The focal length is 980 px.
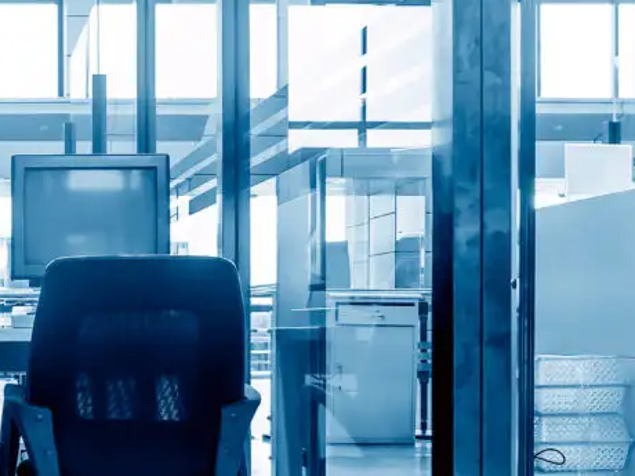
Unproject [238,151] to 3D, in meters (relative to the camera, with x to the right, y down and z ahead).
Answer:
(-0.24, -0.26, 2.99)

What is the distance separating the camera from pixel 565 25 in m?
4.32

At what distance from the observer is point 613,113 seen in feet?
15.8

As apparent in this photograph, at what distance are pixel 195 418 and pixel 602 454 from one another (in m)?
2.17

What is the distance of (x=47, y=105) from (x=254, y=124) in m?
4.31

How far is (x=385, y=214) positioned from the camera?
294 cm

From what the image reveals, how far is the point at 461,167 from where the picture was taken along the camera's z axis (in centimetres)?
163

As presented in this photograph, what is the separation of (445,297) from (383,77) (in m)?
0.98

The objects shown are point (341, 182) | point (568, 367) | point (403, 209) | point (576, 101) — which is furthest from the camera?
point (576, 101)

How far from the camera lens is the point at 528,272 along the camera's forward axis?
12.0 feet

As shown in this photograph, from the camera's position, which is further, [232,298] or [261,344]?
[261,344]

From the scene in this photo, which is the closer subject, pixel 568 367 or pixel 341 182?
pixel 341 182

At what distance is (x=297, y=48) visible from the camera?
11.5 ft

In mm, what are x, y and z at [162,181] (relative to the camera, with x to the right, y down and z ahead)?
(-500, -184, 3169)

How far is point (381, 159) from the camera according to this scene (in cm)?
277

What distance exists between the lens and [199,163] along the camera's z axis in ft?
11.5

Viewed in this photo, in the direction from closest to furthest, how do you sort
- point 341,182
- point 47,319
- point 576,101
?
point 47,319 < point 341,182 < point 576,101

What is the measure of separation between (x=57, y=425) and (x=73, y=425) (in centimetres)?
3

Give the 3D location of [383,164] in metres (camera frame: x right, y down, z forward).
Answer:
(0.16, -0.20, 2.77)

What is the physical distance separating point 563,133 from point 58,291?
379 cm

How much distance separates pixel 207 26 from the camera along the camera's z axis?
11.4 feet

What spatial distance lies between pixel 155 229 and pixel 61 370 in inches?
49.0

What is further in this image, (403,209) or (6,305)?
(6,305)
